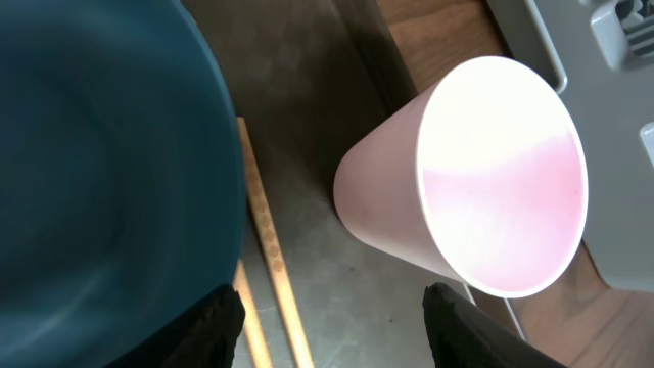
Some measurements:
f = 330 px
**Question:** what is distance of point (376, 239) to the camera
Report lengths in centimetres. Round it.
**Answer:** 14 centimetres

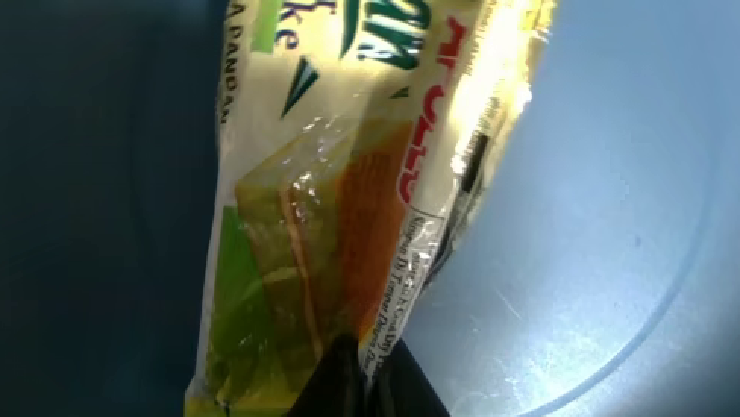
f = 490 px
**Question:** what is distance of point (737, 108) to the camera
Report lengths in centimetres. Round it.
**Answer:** 10 centimetres

